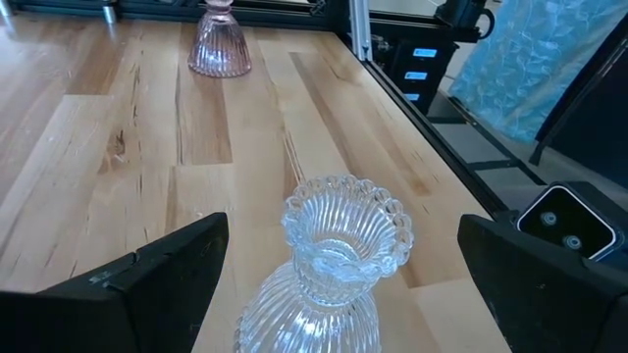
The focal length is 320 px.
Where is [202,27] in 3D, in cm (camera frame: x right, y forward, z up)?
(-11.9, 33.2, 16.0)

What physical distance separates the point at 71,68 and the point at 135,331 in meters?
0.347

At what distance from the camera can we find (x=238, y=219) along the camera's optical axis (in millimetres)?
202

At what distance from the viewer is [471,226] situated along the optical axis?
10.0 centimetres

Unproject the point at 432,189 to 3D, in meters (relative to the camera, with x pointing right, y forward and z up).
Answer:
(0.093, 0.254, -0.008)

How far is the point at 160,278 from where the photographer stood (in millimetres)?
69

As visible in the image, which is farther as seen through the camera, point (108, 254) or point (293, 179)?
point (293, 179)

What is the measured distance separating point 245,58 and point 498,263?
33.9cm

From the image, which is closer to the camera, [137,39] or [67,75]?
[67,75]

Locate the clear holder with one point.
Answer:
(329, 270)

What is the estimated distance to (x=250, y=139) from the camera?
0.266 meters

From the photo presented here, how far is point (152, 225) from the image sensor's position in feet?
0.621

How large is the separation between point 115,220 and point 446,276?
0.665 feet

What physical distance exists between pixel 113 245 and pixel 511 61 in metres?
2.440

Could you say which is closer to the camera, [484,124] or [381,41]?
[381,41]

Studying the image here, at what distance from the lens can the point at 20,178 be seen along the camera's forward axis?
0.653 feet

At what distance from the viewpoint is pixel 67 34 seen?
0.357 metres

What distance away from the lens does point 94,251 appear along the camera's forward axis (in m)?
0.171
